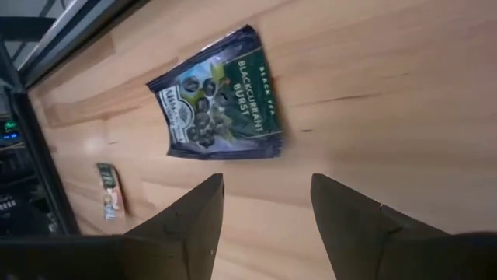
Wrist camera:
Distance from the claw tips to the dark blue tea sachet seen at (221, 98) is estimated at 5.4cm.
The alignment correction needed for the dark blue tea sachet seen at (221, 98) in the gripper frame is 2.4cm left and 3.0cm up.
